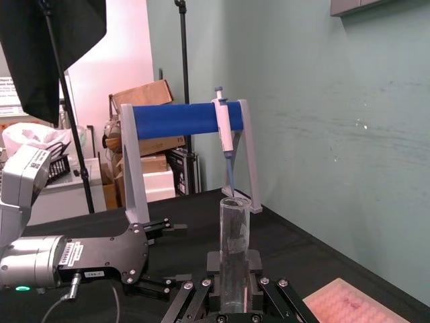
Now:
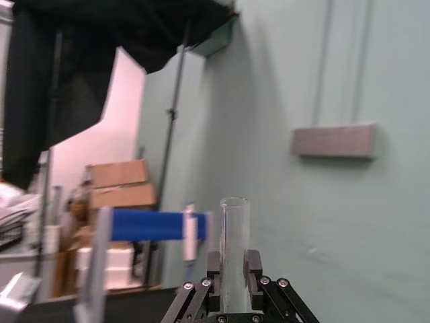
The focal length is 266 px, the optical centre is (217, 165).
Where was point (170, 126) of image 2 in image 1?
[182, 22]
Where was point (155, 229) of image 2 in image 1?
[184, 122]
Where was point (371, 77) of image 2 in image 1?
out of view
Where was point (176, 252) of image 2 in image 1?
[215, 164]
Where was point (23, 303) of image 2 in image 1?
[35, 171]
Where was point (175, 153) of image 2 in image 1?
[195, 64]
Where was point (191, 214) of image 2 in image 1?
[221, 101]
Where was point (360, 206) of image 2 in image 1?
[428, 57]
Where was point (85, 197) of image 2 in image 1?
[117, 129]
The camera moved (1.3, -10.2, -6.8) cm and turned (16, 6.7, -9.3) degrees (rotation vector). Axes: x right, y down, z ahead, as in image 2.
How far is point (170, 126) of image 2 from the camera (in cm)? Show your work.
Same point in image 1: (182, 22)
Lens distortion: small
Without the rotation = (182, 22) rotated by (-16, -6.7, 9.3) degrees = (171, 100)
Disparity in y = 100 - 126 = -26 px
Pixels from centre = 100 - 165 = -65 px
Depth = (focal length * move down - pixels from centre * move ahead) / disparity = (266 * (-10.2) - (-65) * (-6.8)) / (-26) = (-2713.2 - 442) / (-26) = -3155.2 / (-26) = 121.4 cm
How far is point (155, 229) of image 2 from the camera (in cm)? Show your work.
Same point in image 1: (184, 122)
Lens distortion: small
Without the rotation = (184, 122) rotated by (-16, -6.7, 9.3) degrees = (154, 189)
Disparity in y = 189 - 229 = -40 px
Pixels from centre = 189 - 165 = 24 px
Depth = (focal length * move down - pixels from centre * move ahead) / disparity = (266 * (-10.2) - 24 * (-6.8)) / (-40) = (-2713.2 - (-163.2)) / (-40) = -2550 / (-40) = 63.8 cm
